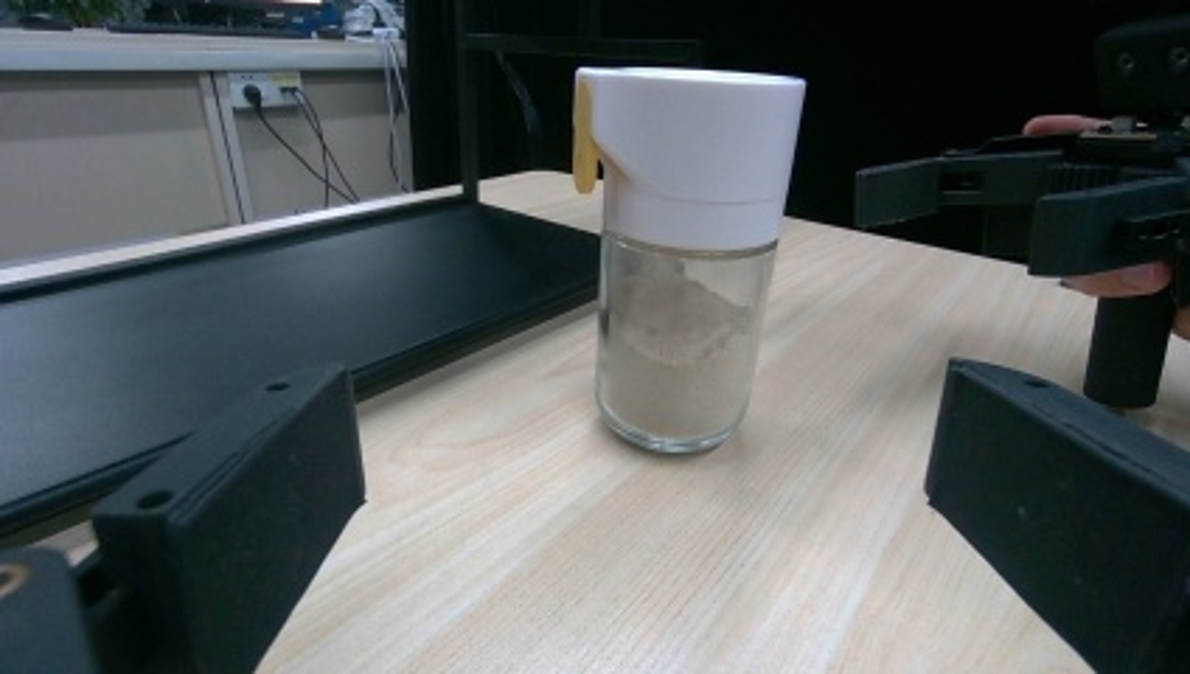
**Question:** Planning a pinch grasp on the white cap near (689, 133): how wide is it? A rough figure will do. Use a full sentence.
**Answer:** The span of the white cap near (689, 133) from edge to edge is 7 cm.

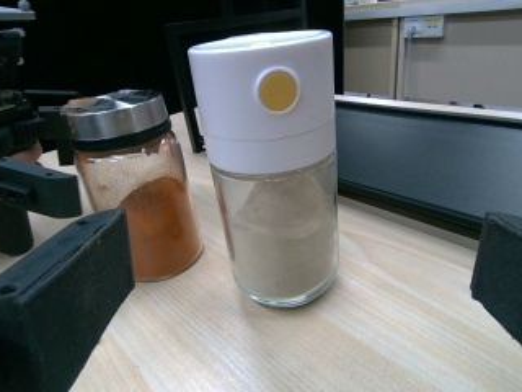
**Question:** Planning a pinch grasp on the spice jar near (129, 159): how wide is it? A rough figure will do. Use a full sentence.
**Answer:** The span of the spice jar near (129, 159) from edge to edge is 6 cm.

